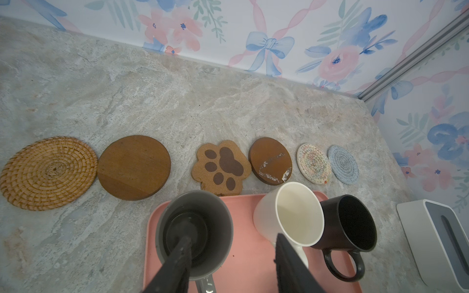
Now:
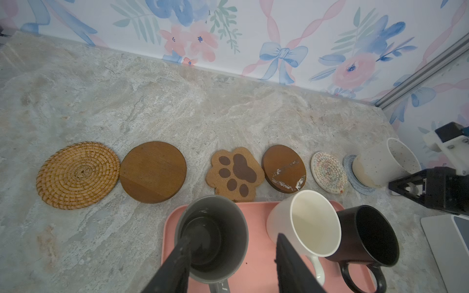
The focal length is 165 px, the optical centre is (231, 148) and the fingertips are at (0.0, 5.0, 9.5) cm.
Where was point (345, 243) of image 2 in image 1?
[327, 231]
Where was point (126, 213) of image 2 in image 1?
[106, 211]
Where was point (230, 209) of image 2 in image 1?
[215, 203]
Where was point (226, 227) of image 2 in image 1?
[211, 221]
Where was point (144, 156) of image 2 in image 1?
[125, 151]
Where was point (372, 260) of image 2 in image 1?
[352, 247]
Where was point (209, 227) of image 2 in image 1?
[196, 222]
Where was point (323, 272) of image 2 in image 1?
[306, 260]
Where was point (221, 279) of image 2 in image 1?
[206, 274]
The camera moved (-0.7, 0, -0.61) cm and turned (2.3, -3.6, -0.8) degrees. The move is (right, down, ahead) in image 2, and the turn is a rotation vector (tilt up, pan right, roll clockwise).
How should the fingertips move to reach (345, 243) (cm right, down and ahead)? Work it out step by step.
In image 1: (327, 231)
Lens distortion: small
Corrected for the turn = (327, 231) rotated by (-2.3, 3.6, 0.8) degrees = (342, 245)
Disparity in x = 342 − 345 = -3 px, too small to triangulate
Estimated depth ≈ 25.9 cm
Right of the camera ≈ 18.0 cm
Down from the camera ≈ 13.9 cm
Offset = (right, down, depth) − fingertips = (18.0, 13.9, 25.9) − (0.0, 5.0, 9.5) = (18.0, 8.9, 16.4) cm
Between the fingers? no
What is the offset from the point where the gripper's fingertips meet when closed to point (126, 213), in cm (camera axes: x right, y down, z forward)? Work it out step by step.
In image 1: (106, 211)
Lens distortion: small
Corrected for the turn = (106, 211) rotated by (-2.3, 3.6, 0.8) degrees = (119, 214)
Disparity in x = 119 − 126 = -7 px, too small to triangulate
Estimated depth ≈ 25.9 cm
Right of the camera ≈ -16.4 cm
Down from the camera ≈ 9.4 cm
Offset = (right, down, depth) − fingertips = (-16.4, 9.4, 25.9) − (0.0, 5.0, 9.5) = (-16.4, 4.4, 16.4) cm
Between the fingers? no
